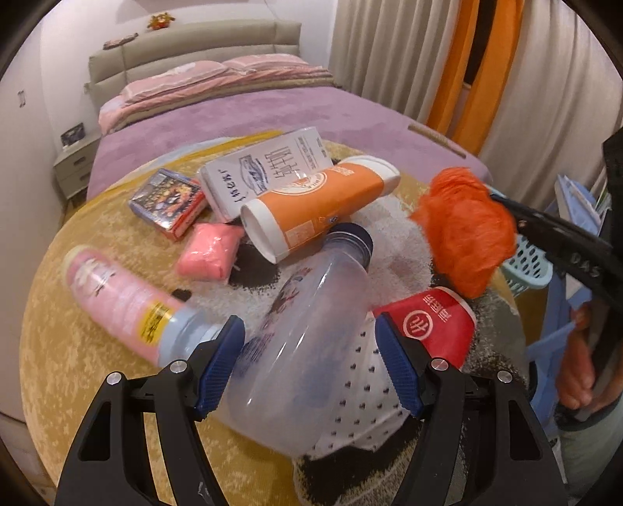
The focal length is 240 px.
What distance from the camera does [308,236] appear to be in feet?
0.57

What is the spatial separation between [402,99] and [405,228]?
6.838ft

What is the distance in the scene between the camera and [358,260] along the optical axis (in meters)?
0.16

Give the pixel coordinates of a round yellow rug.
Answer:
(90, 362)

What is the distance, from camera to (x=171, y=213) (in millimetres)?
191

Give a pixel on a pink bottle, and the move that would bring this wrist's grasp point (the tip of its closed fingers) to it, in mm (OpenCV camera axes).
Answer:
(120, 299), offset (-118, -9, -19)

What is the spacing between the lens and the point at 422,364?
74 millimetres

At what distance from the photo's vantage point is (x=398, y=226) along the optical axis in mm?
241

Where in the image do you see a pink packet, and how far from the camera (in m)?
[210,253], 0.169 m

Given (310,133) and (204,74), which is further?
(204,74)

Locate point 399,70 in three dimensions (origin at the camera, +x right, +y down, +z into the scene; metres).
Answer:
(0.769, -1.640, 1.507)

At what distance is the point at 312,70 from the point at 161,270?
196.1cm

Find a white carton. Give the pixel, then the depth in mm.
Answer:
(269,167), 209 mm

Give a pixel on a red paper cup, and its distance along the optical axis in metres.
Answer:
[432, 323], 0.126 metres

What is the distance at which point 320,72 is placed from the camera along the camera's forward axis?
4.898 feet

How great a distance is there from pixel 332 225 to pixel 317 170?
85 millimetres

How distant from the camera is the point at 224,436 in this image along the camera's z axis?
0.372ft

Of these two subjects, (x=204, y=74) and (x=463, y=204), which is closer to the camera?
(x=463, y=204)

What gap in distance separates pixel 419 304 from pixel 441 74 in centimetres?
207.6

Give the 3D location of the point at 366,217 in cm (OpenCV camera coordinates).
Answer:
(5.7, -4.2, 24.3)

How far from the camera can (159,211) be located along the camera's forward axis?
193mm

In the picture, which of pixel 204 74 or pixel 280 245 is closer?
pixel 280 245

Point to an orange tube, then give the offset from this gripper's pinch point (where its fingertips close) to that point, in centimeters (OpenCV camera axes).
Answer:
(319,206), offset (0.6, -7.2, 3.9)
